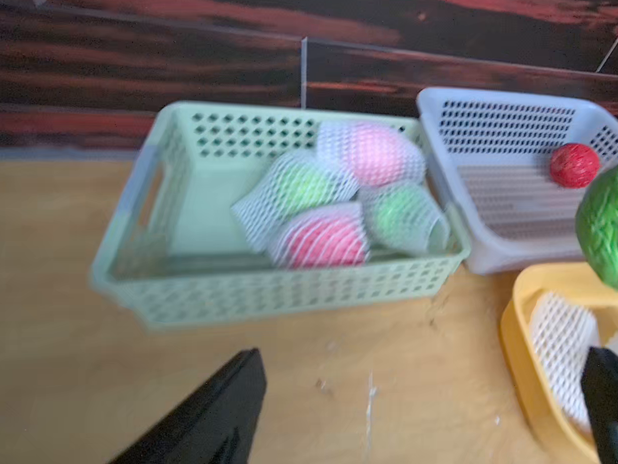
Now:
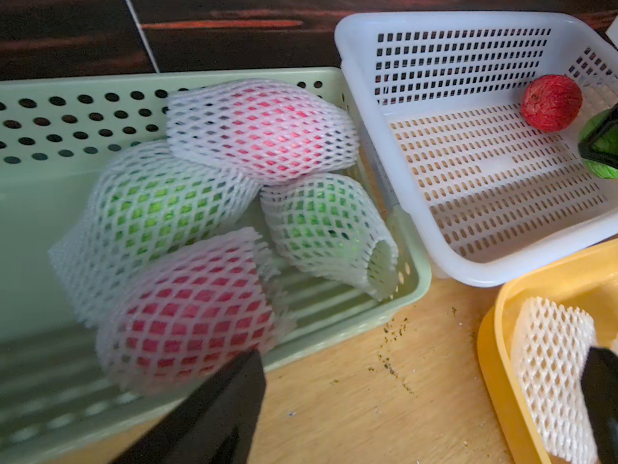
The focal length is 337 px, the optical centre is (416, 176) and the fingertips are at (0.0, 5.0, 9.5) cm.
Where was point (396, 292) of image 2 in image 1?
[446, 252]
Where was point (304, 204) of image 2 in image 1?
[389, 196]
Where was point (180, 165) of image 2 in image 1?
[320, 162]
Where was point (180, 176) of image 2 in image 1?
[319, 167]
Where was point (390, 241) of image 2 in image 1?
[445, 222]
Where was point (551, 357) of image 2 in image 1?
[557, 332]
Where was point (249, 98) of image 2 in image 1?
[362, 129]
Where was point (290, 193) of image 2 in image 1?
[380, 190]
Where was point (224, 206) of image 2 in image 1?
[340, 191]
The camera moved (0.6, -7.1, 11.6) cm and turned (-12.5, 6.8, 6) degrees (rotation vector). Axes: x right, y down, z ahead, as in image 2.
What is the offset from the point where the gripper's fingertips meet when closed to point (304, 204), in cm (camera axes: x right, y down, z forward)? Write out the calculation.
In image 1: (389, 196)
Lens distortion: small
Without the rotation = (389, 196) rotated by (12.5, -6.8, -6) degrees = (346, 127)
Disparity in y = 127 − 204 = -77 px
Pixels from centre = 127 − 176 = -49 px
Depth = (focal length × move down − pixels from centre × move ahead) ÷ disparity = (337 × (-7.1) − (-49) × 11.6) ÷ (-77) = (-2392.7 − (-568.4)) ÷ (-77) = -1824.3 ÷ (-77) = 23.7 cm
Right of the camera = (x − centre x) × depth ÷ focal length = (304 − 416) × 23.7 ÷ 337 = -7.9 cm
Down from the camera = (y − centre y) × depth ÷ focal length = (204 − 176) × 23.7 ÷ 337 = 2.0 cm
Offset = (right, down, depth) − fingertips = (-7.9, 2.0, 23.7) − (0.0, 5.0, 9.5) = (-7.9, -3.0, 14.2) cm
Is that point where the fingertips would close? no
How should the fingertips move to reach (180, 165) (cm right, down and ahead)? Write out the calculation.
In image 1: (320, 162)
Lens distortion: small
Without the rotation = (320, 162) rotated by (12.5, -6.8, -6) degrees = (266, 98)
Disparity in x = 266 − 180 = 86 px
Pixels from centre = 266 − 416 = -150 px
Depth = (focal length × move right − pixels from centre × move ahead) ÷ disparity = (337 × 0.6 − (-150) × 11.6) ÷ 86 = (202.2 − (-1740)) ÷ 86 = 1942.2 ÷ 86 = 22.6 cm
Right of the camera = (x − centre x) × depth ÷ focal length = (180 − 416) × 22.6 ÷ 337 = -15.8 cm
Down from the camera = (y − centre y) × depth ÷ focal length = (165 − 176) × 22.6 ÷ 337 = -0.7 cm
Offset = (right, down, depth) − fingertips = (-15.8, -0.7, 22.6) − (0.0, 5.0, 9.5) = (-15.8, -5.7, 13.1) cm
Is that point where the fingertips would close? no
